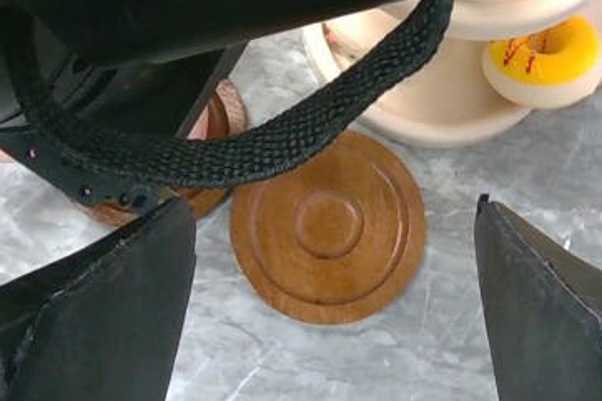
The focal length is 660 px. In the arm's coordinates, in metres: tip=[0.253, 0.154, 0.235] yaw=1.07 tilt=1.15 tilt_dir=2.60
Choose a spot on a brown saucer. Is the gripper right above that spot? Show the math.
Brown saucer: at (328, 237)
Going straight down, the gripper lands at: (333, 214)
Offset right in the image ≈ 0.007 m
Offset up in the image ≈ 0.021 m, after correcting for the viewing angle (in raw pixels, the point is below the landing spot)
Image right, in the arm's axes = (cos(yaw), sin(yaw)) = (cos(1.07), sin(1.07)) = (0.480, 0.877)
Image up, in the arm's axes = (-sin(yaw), cos(yaw)) = (-0.877, 0.480)
Move = offset right · image right + offset up · image up = 0.007 · (0.480, 0.877) + 0.021 · (-0.877, 0.480) = (-0.015, 0.016) m
Target = tip + move = (0.253, 0.154) + (-0.015, 0.016) = (0.238, 0.170) m
Length of the move = √((-0.015)² + 0.016²) = 0.022 m
Lined up (within 0.02 m)? 0.022 ≥ 0.02, so no
